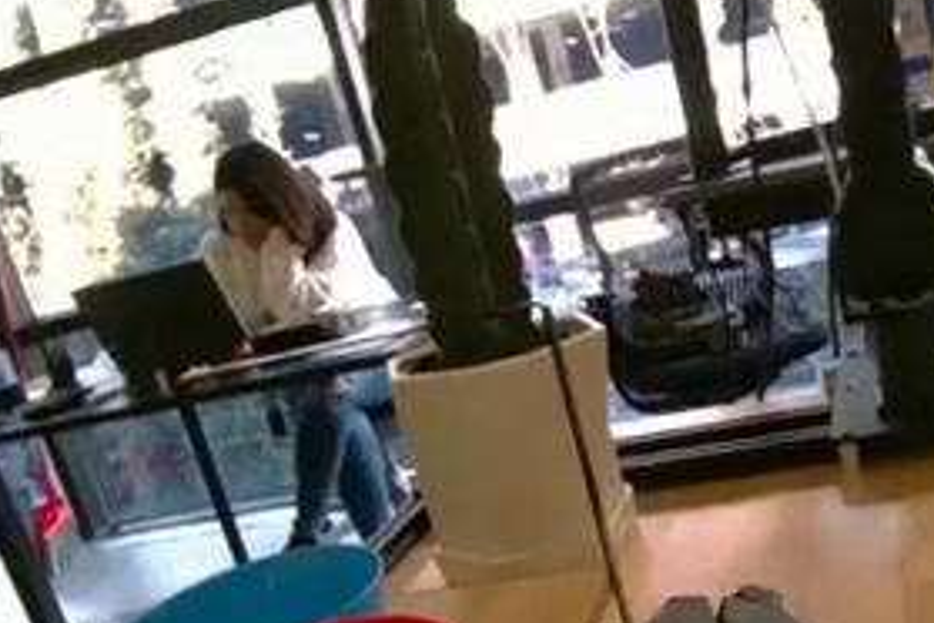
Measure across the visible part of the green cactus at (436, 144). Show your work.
Real size ≈ 6.0 cm
Endpoints: (386, 156), (491, 133)
Size in the image = √((491 − 386)² + (156 − 133)²) = 107 px
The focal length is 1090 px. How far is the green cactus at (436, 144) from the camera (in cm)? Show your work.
Distance from the camera = focal length × real size / size in the image = 1090 × 6.0 / 107 = 61.1 cm
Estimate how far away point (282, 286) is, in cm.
250.3
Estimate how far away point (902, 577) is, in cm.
55.5
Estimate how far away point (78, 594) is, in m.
3.395
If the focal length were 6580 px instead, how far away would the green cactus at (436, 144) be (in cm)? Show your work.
Distance from the camera = focal length × real size / size in the image = 6580 × 6.0 / 107 = 369.0 cm
